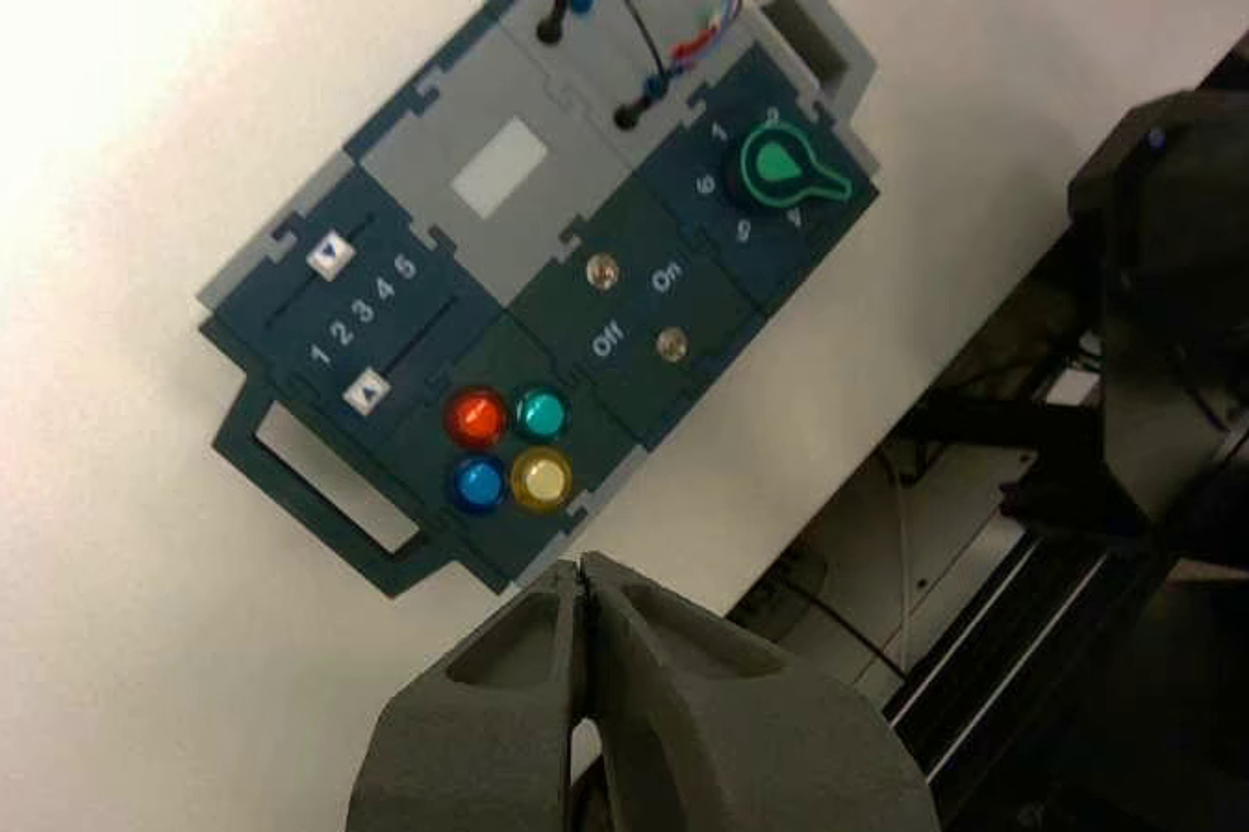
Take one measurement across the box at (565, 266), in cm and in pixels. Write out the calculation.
Real size ≈ 22.0 cm
Opposite edges: (387, 102), (704, 395)
Size in pixels = √((704 − 387)² + (395 − 102)²) = 432 px
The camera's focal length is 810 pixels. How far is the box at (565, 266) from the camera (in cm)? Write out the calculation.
Distance from the camera = focal length × real size ÷ size in pixels = 810 × 22.0 ÷ 432 = 41.2 cm
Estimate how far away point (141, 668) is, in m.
0.47
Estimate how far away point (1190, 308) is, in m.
0.48
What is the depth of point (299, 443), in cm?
47.5
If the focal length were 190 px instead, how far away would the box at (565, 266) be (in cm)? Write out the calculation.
Distance from the camera = focal length × real size ÷ size in pixels = 190 × 22.0 ÷ 432 = 9.7 cm
